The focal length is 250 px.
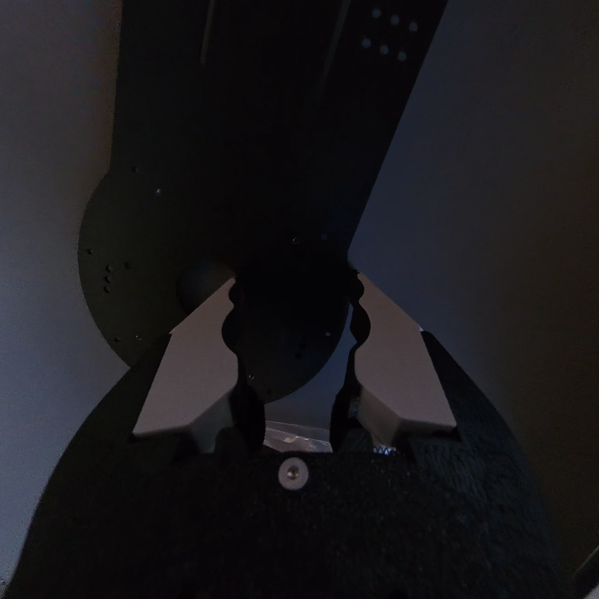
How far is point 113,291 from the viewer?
14.9cm

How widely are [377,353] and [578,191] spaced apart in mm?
161

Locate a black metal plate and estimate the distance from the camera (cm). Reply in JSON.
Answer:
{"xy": [260, 145], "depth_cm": 12.8}

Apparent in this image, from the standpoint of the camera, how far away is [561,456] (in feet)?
0.535

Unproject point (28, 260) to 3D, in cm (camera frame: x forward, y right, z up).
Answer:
(16.3, -17.6, 2.5)

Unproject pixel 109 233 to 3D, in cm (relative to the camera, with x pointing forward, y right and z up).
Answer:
(14.0, -10.6, 3.7)

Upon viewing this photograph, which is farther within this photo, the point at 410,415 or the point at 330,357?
the point at 330,357

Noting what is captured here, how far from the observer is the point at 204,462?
51mm

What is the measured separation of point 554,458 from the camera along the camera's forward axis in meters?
0.163

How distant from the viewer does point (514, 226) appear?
14.4cm

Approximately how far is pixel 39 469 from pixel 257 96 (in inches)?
11.39

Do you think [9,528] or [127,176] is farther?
[9,528]

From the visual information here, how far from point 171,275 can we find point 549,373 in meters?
0.236

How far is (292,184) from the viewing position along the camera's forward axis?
0.132m

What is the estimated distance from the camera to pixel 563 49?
5.13 inches

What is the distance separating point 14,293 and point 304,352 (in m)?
0.197

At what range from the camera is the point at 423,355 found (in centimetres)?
8.2

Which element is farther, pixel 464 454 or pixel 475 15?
pixel 475 15
